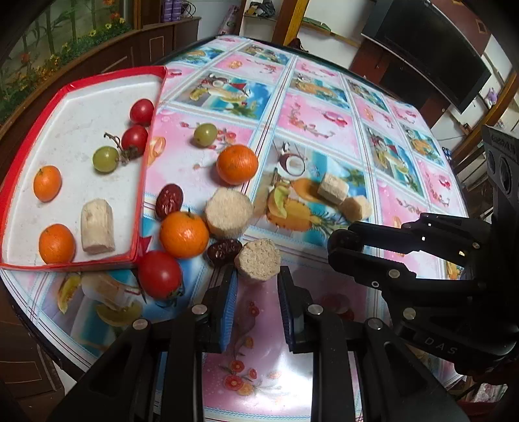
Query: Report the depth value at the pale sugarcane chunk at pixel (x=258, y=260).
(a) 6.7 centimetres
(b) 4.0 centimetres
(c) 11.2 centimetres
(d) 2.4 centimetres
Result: c
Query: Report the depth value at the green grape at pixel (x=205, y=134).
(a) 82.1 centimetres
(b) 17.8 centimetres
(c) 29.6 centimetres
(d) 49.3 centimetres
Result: b
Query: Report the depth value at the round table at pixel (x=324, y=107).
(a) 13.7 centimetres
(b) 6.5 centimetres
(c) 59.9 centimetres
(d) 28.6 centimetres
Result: d
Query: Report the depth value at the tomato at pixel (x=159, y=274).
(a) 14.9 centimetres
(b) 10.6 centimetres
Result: b
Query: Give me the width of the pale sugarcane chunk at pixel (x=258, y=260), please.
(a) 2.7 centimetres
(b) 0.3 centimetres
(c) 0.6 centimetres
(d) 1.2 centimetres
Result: a
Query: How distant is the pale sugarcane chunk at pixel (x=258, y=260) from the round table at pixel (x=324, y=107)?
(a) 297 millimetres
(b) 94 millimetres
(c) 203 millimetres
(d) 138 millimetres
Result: a
